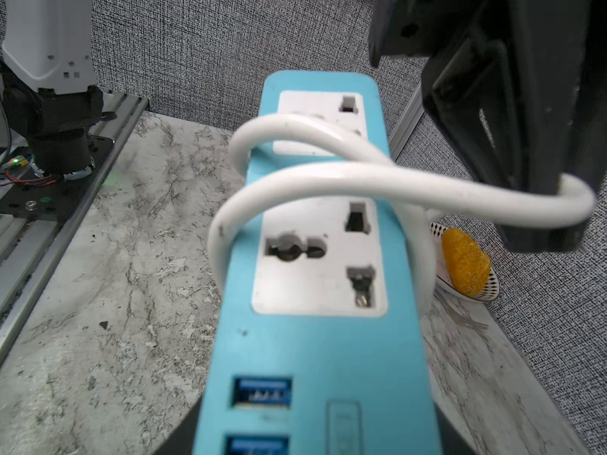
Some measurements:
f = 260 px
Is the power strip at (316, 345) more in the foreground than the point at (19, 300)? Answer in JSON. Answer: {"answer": true}
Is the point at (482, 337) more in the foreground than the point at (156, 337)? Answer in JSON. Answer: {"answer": false}
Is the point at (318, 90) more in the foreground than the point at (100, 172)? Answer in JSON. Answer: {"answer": true}
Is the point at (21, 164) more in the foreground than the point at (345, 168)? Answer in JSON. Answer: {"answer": false}
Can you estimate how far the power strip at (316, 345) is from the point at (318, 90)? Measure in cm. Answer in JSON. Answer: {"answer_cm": 8.6}
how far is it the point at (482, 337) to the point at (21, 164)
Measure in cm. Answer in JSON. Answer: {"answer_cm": 79.8}
